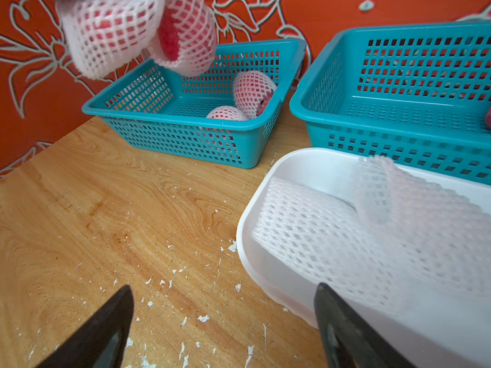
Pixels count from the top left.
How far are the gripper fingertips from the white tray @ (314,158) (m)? Approx. 0.199 m
